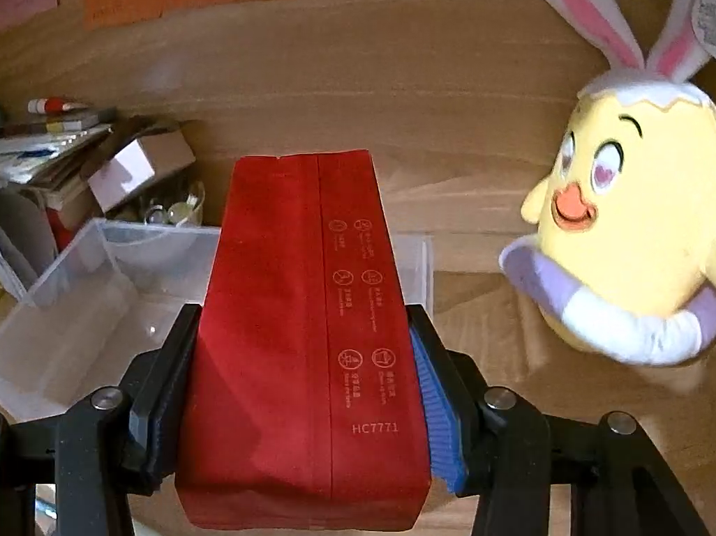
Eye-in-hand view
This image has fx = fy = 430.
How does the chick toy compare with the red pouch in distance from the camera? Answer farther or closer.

farther

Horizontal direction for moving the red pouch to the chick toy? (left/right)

right

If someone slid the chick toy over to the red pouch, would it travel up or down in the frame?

down

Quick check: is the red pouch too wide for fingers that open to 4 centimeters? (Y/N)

Y

